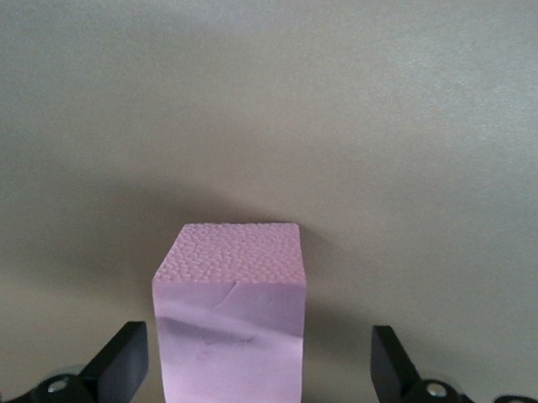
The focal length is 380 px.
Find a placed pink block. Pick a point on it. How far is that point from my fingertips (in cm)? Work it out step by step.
Where the fingertips would meet: pixel (259, 344), depth: about 16.4 cm
Placed pink block: pixel (229, 285), depth: about 14.3 cm
Ahead = object depth - fingertip depth = 14.3 - 16.4 = -2.1 cm
Right of the fingertips: about -1.0 cm
Down from the fingertips: about -3.0 cm
Total distance = sqrt(ahead^2 + right^2 + down^2) = sqrt((-2.1)^2 + (-1.0)^2 + (-3.0)^2) = 3.8 cm
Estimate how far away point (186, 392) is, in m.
0.159
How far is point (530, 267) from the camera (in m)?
0.211
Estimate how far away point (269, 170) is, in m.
0.191
